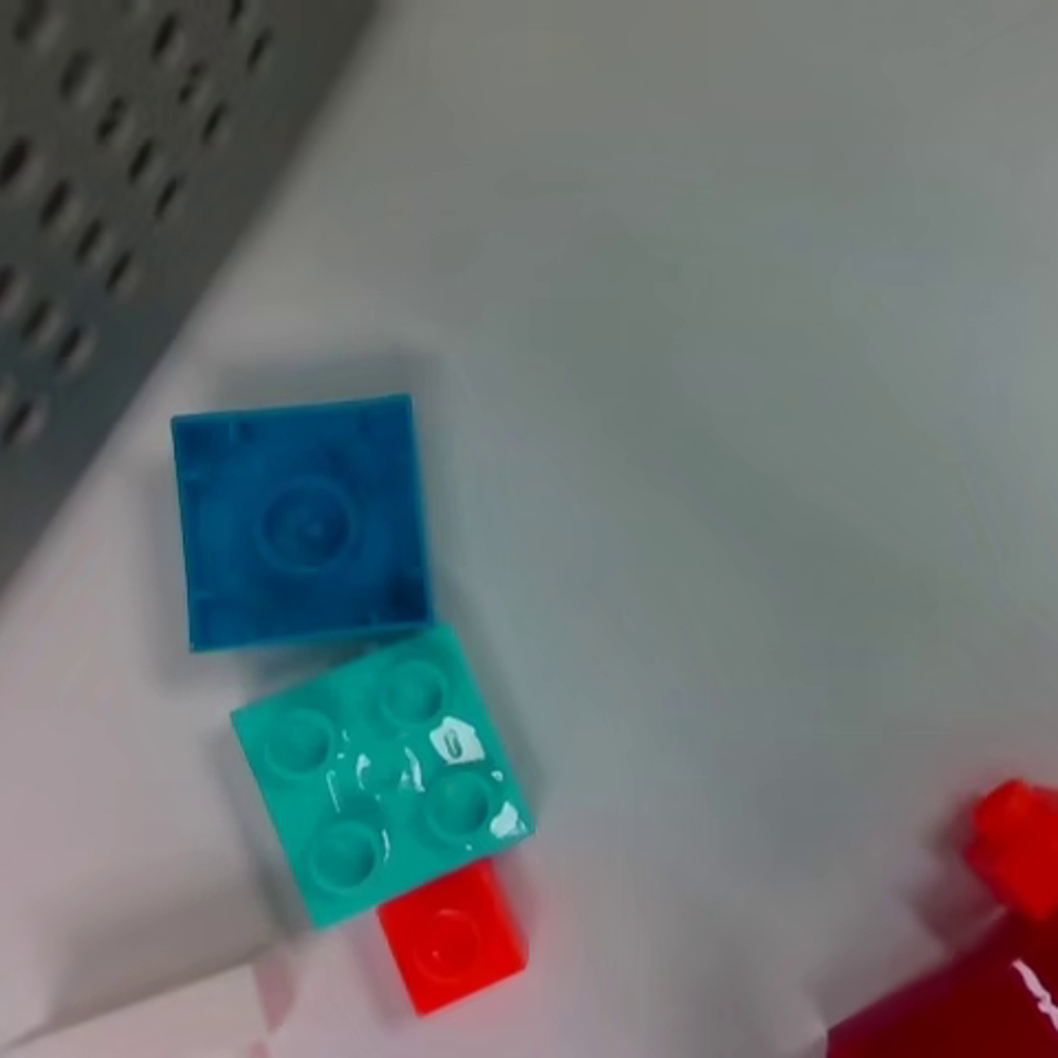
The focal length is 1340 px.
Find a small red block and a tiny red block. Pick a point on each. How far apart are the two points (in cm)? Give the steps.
Small red block: at (1041, 845), depth ≈ 18.4 cm
Tiny red block: at (452, 933), depth ≈ 17.7 cm
Difference across the image ≈ 8.0 cm
Depth difference = 18.4 - 17.7 = 0.7 cm
Total distance = sqrt(difference across the image^2 + depth difference^2) = sqrt(8.0^2 + 0.7^2) = 8.0 cm
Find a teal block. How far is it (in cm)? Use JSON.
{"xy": [378, 770], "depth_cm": 17.8}
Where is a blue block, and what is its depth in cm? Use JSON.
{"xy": [303, 521], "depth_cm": 18.2}
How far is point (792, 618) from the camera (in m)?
0.194
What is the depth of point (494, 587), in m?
0.191
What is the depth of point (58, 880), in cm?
18.3
